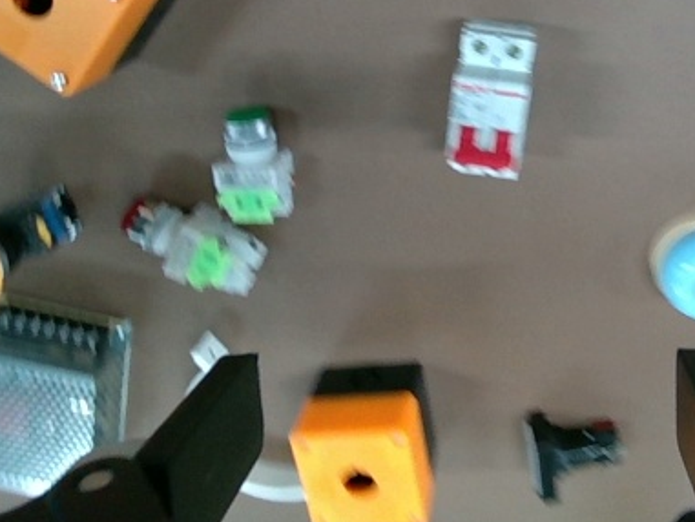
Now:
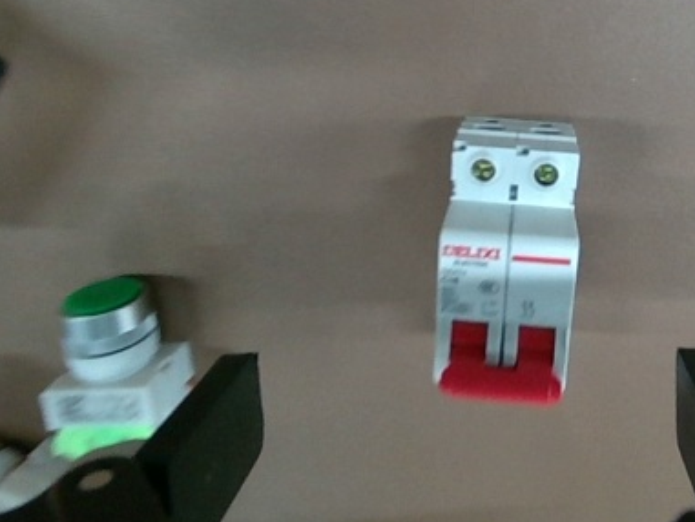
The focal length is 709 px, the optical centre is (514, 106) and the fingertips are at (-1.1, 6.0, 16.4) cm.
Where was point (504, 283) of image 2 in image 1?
[488, 106]
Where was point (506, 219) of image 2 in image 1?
[491, 74]
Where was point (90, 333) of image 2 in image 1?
[240, 136]
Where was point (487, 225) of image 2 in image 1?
[481, 76]
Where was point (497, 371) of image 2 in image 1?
[483, 152]
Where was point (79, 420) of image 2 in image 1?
[234, 187]
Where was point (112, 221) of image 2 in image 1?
[249, 71]
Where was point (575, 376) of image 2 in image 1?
[528, 182]
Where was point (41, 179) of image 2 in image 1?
[207, 43]
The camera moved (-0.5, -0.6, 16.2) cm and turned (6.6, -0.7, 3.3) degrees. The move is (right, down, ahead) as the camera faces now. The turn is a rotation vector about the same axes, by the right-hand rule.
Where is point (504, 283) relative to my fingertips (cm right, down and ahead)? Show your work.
In image 1: (488, 106)
Lens distortion: small
With the camera's turn undone = (488, 106) rotated by (-6.6, 0.7, -3.3) degrees = (499, 189)
Parallax in y = 189 - 283 = -94 px
Pixels from centre = 189 - 106 = 83 px
Depth = (focal length · move down - pixels from centre · move ahead) / parallax = (709 · (-0.6) - 83 · 16.2) / (-94) = (-425.4 - 1344.6) / (-94) = -1770 / (-94) = 18.8 cm
Right of the camera = (x - centre x) · depth / focal length = (504 - 514) · 18.8 / 709 = -0.3 cm
Down from the camera = (y - centre y) · depth / focal length = (283 - 106) · 18.8 / 709 = 4.7 cm
Offset = (right, down, depth) - fingertips = (-0.3, 4.7, 18.8) - (-1.1, 6.0, 16.4) = (0.8, -1.3, 2.4) cm
Would closing now pinch that exact spot? no
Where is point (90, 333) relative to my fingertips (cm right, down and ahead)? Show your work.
In image 1: (240, 136)
Lens distortion: small
With the camera's turn undone = (240, 136) rotated by (-6.6, 0.7, -3.3) degrees = (251, 234)
Parallax in x = 251 - 90 = 161 px
Pixels from centre = 251 - 514 = -263 px
Depth = (focal length · move right - pixels from centre · move ahead) / parallax = (709 · (-0.5) - (-263) · 16.2) / 161 = (-354.5 - (-4260.6)) / 161 = 3906.1 / 161 = 24.3 cm
Right of the camera ≈ -14.8 cm
Down from the camera ≈ 7.9 cm
Offset = (right, down, depth) - fingertips = (-14.8, 7.9, 24.3) - (-1.1, 6.0, 16.4) = (-13.7, 1.9, 7.9) cm
Would closing now pinch that exact spot? no
